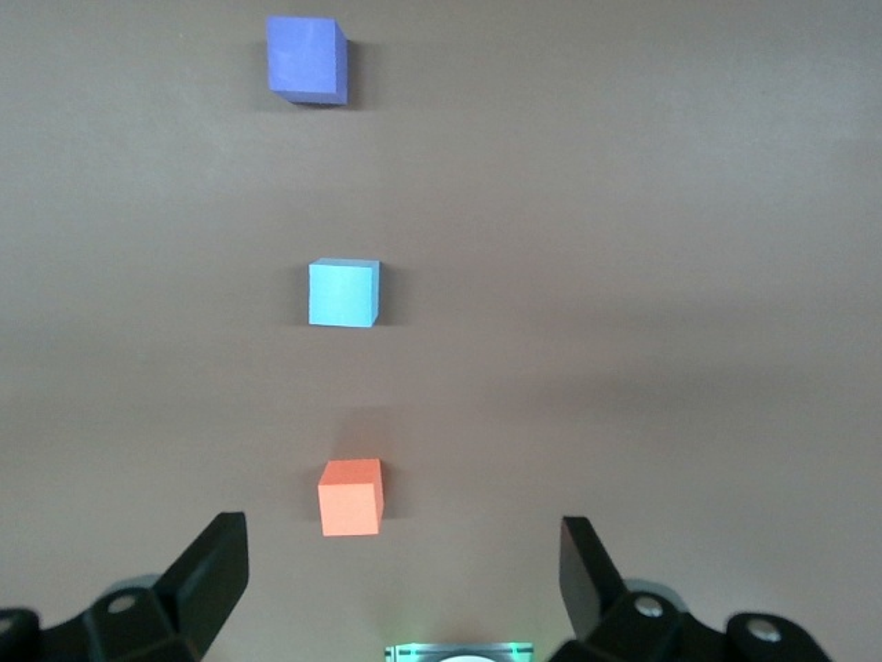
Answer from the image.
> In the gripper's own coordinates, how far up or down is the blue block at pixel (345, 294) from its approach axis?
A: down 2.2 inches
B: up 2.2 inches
B
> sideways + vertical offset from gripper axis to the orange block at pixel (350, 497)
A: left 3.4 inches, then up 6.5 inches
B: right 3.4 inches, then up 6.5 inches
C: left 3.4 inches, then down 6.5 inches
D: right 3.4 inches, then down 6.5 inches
C
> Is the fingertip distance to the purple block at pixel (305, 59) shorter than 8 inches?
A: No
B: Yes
A
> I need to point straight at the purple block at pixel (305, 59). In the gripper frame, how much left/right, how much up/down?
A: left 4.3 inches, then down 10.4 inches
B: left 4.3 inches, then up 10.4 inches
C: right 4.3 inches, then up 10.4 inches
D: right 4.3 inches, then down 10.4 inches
B
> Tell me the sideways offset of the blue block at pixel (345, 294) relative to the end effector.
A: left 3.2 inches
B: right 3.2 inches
A
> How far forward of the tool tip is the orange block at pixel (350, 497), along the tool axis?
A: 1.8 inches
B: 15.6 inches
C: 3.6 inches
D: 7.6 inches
B
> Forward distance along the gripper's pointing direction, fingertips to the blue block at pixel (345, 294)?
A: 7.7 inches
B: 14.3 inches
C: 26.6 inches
B
